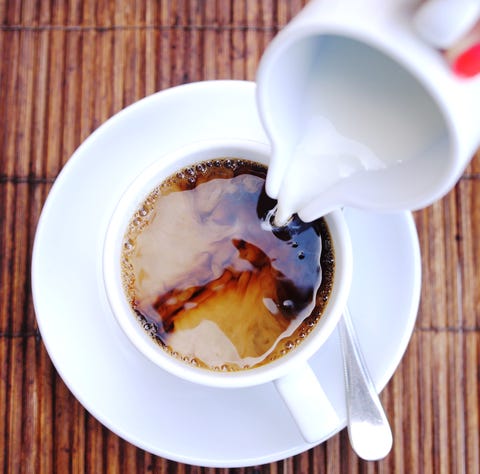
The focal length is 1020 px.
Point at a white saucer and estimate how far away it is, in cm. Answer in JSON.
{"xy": [134, 375], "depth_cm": 40.2}
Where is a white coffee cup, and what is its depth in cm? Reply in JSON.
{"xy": [277, 370], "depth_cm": 36.2}
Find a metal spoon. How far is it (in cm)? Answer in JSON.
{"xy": [362, 400], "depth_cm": 38.8}
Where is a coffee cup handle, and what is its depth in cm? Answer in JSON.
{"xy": [308, 404], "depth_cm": 35.6}
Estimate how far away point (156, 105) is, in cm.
38.8
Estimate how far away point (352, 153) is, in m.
0.343
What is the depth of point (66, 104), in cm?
43.1
